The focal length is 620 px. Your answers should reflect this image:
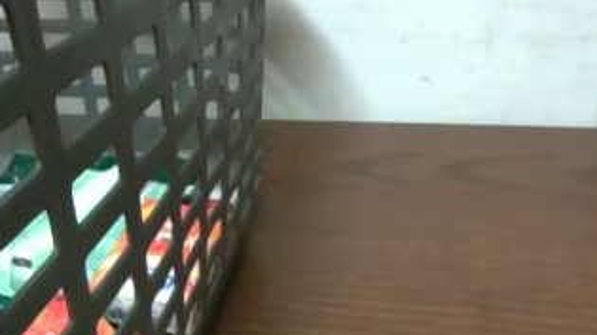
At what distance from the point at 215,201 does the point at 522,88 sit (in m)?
0.365

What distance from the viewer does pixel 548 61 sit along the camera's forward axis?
0.563m

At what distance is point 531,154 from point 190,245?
13.79 inches

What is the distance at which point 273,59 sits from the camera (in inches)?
23.67

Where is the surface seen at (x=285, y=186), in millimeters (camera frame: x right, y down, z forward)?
(-9, 16, 507)

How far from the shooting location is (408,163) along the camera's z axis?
53.2 cm

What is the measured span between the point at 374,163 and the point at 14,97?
1.371 ft

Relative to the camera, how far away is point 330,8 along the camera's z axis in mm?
572

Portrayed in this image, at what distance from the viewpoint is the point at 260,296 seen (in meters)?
0.383

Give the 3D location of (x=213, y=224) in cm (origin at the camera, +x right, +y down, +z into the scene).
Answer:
(-4.4, 3.0, 32.8)

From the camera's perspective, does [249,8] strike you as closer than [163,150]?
No

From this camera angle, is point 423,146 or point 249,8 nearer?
point 249,8

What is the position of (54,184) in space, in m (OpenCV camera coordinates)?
(-0.059, 0.004, 0.156)

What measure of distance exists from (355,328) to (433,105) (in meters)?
0.308

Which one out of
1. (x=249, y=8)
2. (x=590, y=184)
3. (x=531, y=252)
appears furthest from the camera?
(x=590, y=184)

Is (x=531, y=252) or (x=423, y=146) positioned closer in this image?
(x=531, y=252)

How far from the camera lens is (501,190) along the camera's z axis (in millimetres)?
484

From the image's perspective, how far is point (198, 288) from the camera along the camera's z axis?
314 millimetres

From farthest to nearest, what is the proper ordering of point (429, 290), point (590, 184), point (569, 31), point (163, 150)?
point (569, 31) → point (590, 184) → point (429, 290) → point (163, 150)

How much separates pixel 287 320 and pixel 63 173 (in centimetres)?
22.7

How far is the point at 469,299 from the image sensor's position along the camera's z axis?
367mm

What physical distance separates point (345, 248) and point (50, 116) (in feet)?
0.974

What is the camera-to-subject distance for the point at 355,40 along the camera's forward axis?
58.2 cm
